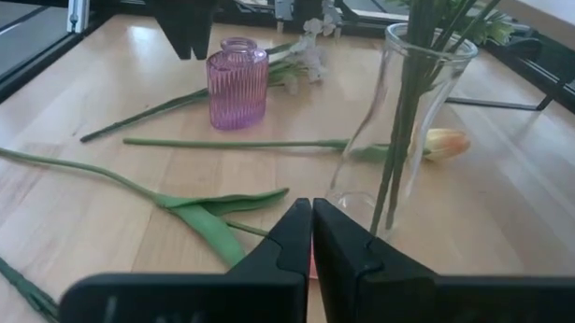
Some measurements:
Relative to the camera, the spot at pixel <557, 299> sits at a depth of 3.4 cm.
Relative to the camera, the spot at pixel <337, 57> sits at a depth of 48.6 cm.
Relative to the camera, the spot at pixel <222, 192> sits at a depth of 24.5 cm.
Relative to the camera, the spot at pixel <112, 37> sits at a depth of 44.5 cm.
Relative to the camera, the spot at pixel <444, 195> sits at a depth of 27.6 cm.
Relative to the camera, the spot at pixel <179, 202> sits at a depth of 22.5 cm.
